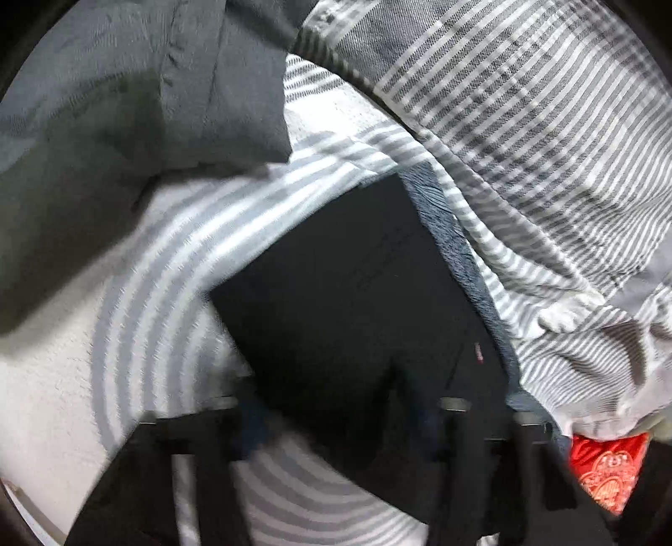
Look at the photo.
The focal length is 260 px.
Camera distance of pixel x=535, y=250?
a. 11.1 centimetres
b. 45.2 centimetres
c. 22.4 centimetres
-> c.
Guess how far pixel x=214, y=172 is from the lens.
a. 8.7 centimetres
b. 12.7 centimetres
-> b.
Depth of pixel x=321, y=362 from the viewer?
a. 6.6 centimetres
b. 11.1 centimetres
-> b.
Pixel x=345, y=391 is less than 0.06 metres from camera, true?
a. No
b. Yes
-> a.
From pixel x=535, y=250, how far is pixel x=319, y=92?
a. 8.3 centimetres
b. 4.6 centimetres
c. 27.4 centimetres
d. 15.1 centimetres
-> c.
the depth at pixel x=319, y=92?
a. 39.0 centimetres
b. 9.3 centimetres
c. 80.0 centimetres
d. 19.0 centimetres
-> d.
